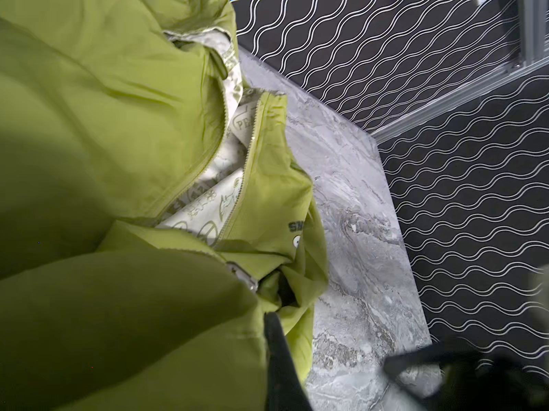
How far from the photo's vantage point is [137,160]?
19.5 centimetres

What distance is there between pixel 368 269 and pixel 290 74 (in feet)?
1.49

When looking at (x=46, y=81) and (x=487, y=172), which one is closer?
(x=46, y=81)

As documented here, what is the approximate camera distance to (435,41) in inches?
20.48

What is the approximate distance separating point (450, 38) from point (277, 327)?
70.2 cm

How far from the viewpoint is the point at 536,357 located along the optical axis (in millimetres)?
548

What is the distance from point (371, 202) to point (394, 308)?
242 millimetres

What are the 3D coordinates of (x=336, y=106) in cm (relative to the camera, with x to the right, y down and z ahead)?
(17.8, -27.1, 66.6)

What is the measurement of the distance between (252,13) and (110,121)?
1.174ft

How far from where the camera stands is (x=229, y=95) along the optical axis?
0.844 feet

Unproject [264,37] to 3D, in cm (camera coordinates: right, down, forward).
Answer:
(-2.2, -31.6, 44.4)

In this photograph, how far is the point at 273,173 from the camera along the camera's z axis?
0.30 m

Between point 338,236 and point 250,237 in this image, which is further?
point 338,236

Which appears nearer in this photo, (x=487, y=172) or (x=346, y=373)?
(x=346, y=373)

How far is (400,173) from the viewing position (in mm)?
797

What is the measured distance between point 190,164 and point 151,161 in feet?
0.15

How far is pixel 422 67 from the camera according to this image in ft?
1.91

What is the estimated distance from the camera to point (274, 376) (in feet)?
0.24

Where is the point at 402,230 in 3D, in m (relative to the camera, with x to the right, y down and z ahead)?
(0.415, 0.074, 0.774)

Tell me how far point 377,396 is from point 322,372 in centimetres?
15.7

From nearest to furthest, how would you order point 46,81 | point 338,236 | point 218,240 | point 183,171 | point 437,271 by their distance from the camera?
point 46,81 → point 183,171 → point 218,240 → point 338,236 → point 437,271

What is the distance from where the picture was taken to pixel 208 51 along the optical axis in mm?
245

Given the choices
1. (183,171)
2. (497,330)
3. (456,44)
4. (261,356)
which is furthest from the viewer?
(497,330)
